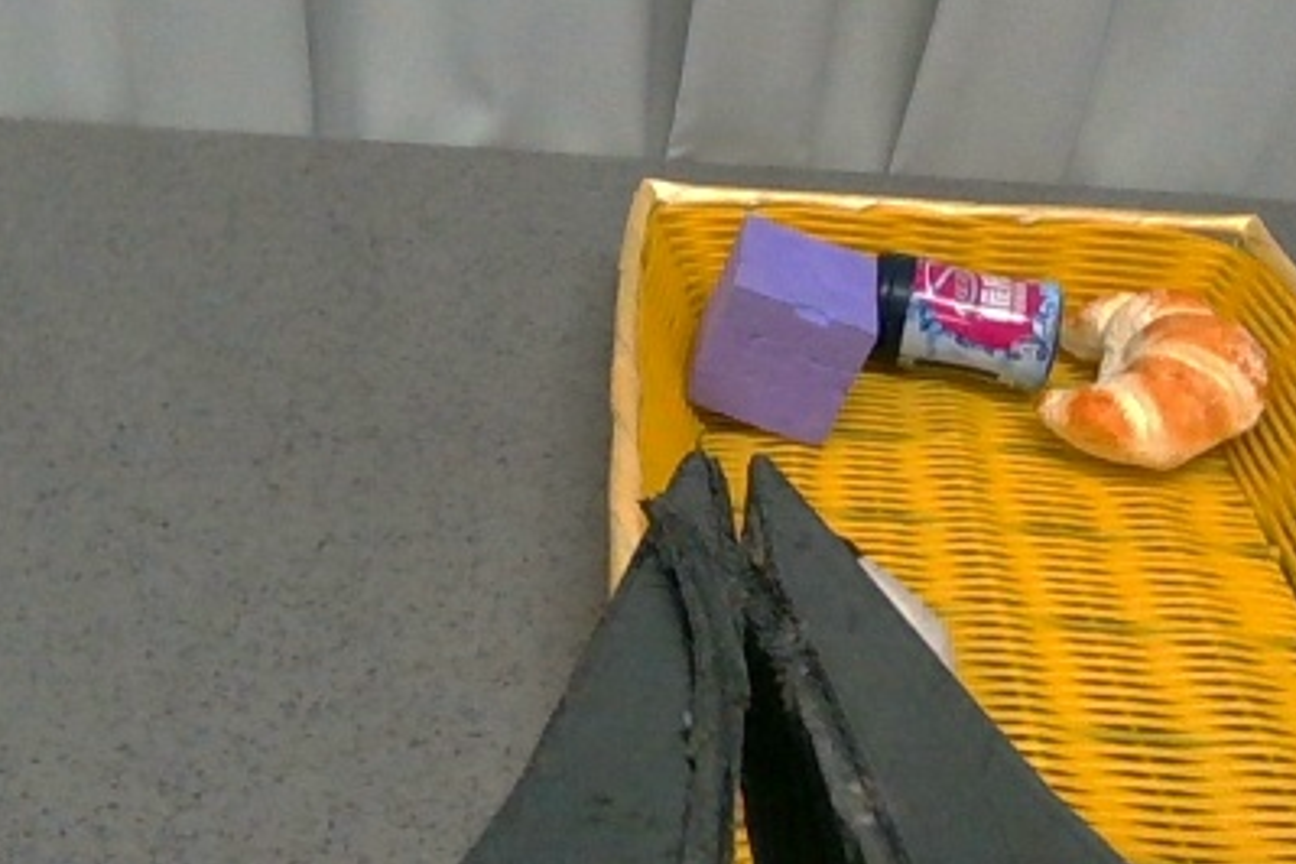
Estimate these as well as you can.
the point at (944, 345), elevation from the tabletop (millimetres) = 34
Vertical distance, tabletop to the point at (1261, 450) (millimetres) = 20
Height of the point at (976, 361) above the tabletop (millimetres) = 30
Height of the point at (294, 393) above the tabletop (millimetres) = 0
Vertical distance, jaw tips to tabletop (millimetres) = 280
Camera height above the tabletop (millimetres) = 351
